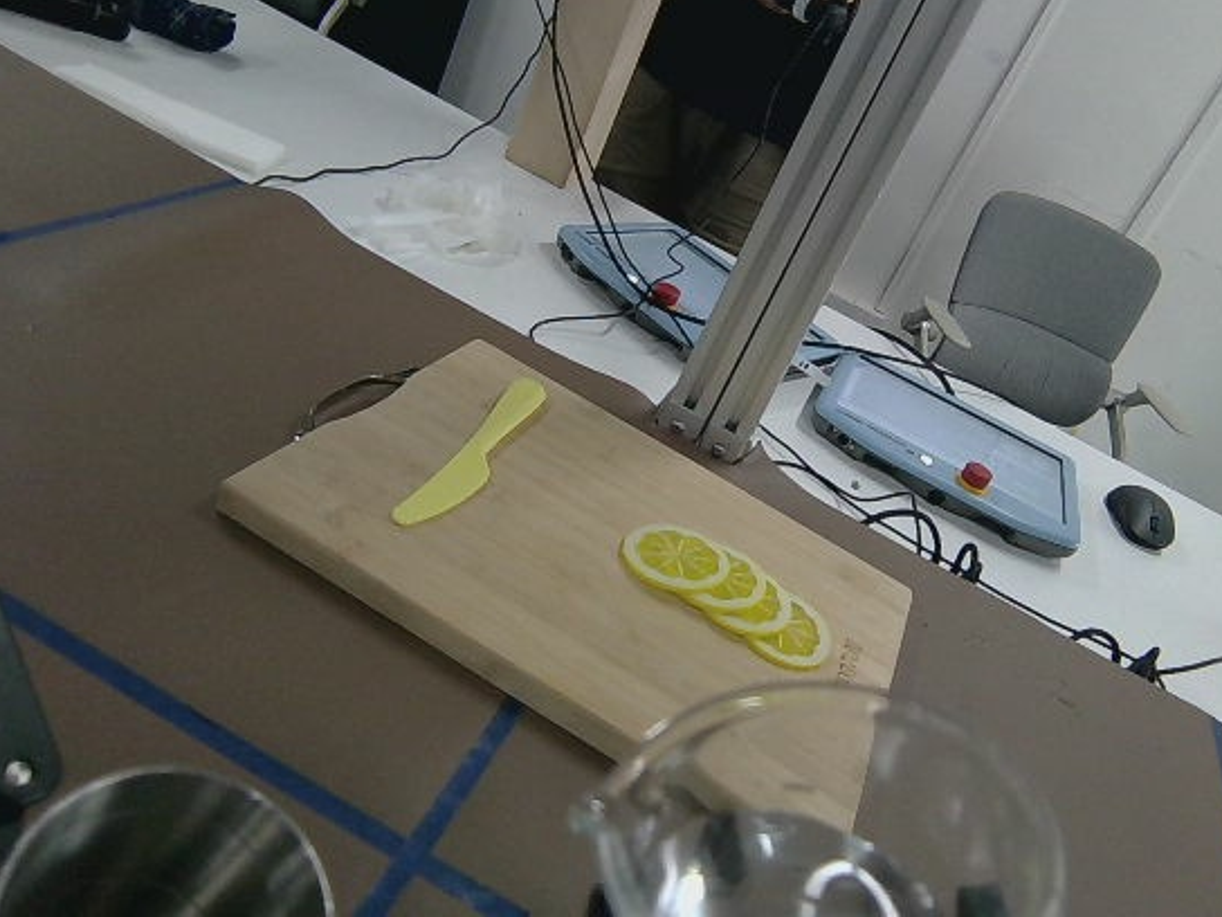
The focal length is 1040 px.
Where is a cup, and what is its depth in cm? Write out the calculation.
Location: (151, 850)
Edge pixels: (16, 841), (308, 841)
Size in pixels = 308 - 16 = 292 px
Real size ~ 4.8 cm
Distance = focal length * real size / size in pixels = 1040 * 4.8 / 292 = 17.1 cm
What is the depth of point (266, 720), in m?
0.41
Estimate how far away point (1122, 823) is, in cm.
57.5
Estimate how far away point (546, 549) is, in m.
0.54
